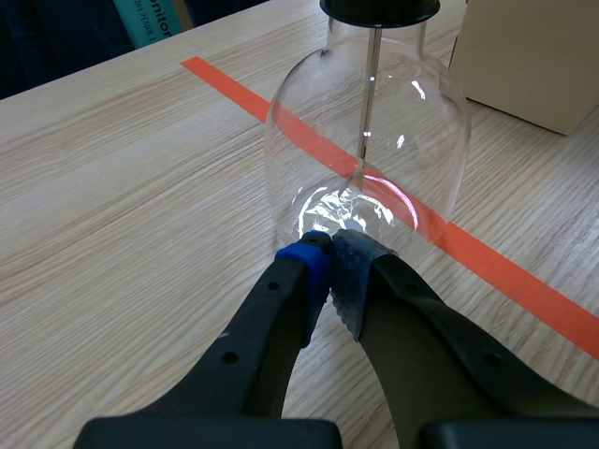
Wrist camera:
Input: Give the depth of the spot at 71,285 relative to the camera.
Output: 19.9 centimeters
Input: Say whether the spot at 459,238 is located less than 40 centimeters from the camera that shot this.
Output: Yep
Input: i need the depth for the spot at 483,115
Output: 26.8 centimeters
